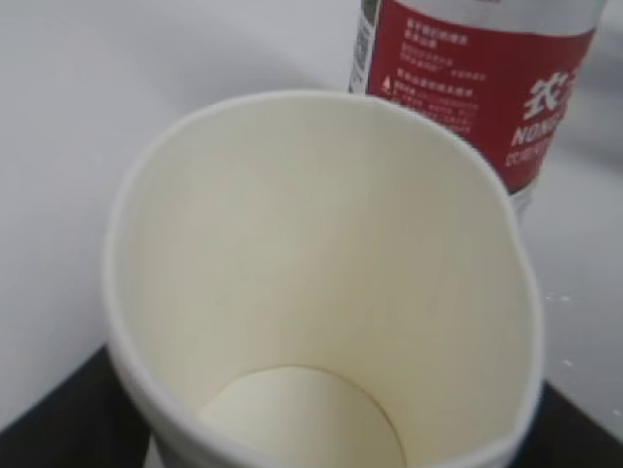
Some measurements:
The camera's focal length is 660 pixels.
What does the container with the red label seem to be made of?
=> It seems to be made of clear plastic.
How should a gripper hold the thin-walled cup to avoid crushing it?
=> Grip its sides gently.
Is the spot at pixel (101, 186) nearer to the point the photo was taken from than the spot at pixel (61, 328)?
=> nope
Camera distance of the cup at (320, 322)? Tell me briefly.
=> Maybe 14.9 centimeters.
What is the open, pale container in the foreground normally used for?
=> It is normally used for holding drinks.
